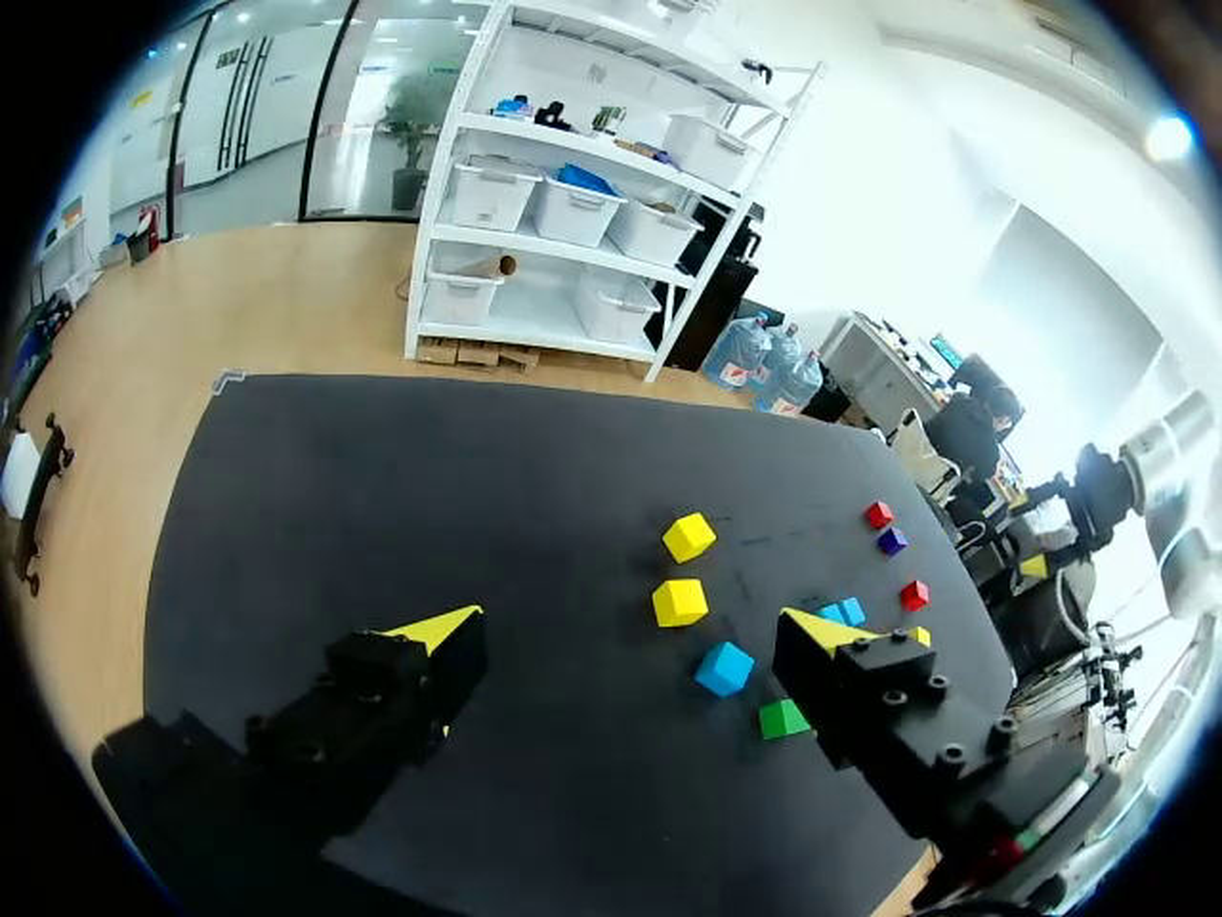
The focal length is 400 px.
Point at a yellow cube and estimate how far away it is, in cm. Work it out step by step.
Location: (680, 606)
Endpoints: (653, 602), (705, 602)
Span in the image = 705 − 653 = 52 px
Physical span ≈ 4.1 cm
Distance from the camera = focal length × physical span ÷ span in the image = 400 × 4.1 ÷ 52 = 31.5 cm
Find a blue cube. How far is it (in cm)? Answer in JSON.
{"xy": [722, 673], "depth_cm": 26.4}
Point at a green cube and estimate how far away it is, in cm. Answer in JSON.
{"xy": [783, 721], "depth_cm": 25.1}
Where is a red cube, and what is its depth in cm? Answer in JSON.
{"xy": [913, 597], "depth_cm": 43.5}
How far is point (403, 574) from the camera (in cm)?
24.7
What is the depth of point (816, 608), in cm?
38.4
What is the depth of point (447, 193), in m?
1.07
